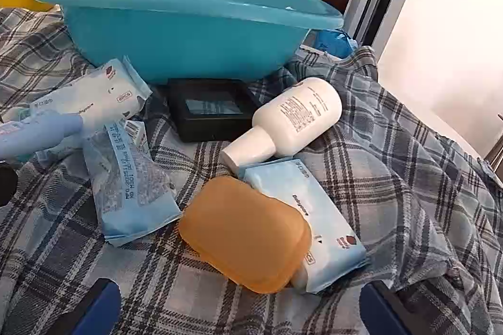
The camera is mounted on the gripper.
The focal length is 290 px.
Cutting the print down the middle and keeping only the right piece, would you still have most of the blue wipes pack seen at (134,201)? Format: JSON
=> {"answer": "no"}
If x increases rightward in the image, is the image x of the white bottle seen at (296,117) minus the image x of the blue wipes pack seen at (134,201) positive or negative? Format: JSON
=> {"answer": "positive"}
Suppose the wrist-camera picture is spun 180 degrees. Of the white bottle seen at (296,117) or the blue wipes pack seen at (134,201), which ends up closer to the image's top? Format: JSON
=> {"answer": "the blue wipes pack"}
